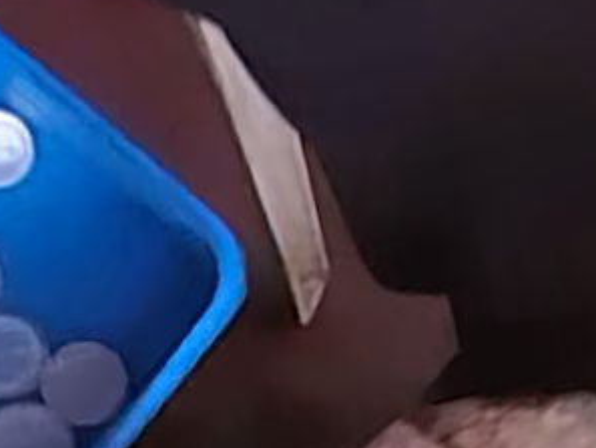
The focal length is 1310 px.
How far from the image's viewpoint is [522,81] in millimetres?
469

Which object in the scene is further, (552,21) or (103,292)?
(103,292)

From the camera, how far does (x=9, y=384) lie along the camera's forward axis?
1.744 feet

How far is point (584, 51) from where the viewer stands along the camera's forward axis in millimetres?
453

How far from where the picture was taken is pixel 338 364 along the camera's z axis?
895 millimetres

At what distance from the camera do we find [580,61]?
456 mm

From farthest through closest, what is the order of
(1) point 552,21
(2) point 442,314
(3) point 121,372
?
(2) point 442,314
(3) point 121,372
(1) point 552,21

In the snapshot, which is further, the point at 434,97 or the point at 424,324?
the point at 424,324

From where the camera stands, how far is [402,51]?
48.2cm

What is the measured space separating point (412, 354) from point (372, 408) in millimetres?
45

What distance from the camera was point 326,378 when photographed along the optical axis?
894 millimetres

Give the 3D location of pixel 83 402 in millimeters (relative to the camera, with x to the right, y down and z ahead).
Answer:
(-84, 70, 528)

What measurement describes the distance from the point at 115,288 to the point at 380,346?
1.268 ft

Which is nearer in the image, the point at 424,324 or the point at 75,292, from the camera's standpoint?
the point at 75,292

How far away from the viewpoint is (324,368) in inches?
35.26

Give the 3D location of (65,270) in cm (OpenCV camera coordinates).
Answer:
(-9.3, 1.8, 53.9)

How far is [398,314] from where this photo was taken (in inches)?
35.25

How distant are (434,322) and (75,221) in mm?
400

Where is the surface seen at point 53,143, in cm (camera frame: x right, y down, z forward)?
(-9.9, -3.3, 54.1)

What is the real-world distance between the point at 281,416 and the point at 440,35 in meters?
0.469

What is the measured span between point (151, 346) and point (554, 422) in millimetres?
162

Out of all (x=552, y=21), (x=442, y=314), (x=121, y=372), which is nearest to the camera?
(x=552, y=21)

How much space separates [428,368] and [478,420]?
0.407 meters
